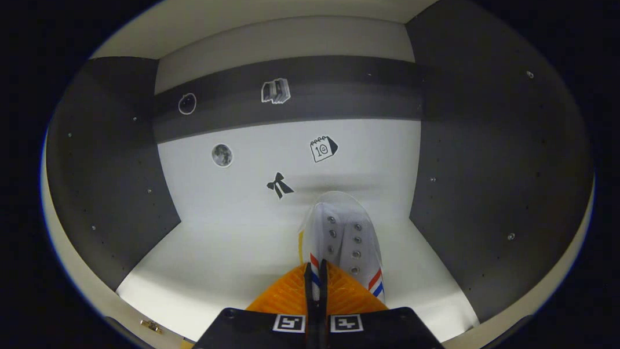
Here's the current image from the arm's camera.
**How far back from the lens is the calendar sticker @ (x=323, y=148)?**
283 mm

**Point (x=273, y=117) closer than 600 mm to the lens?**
Yes

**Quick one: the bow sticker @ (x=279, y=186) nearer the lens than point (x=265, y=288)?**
No

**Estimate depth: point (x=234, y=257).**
255 mm

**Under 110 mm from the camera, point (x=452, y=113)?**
No

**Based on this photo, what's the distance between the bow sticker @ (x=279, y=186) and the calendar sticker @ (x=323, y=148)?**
103 mm

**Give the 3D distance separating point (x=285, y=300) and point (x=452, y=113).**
271 mm

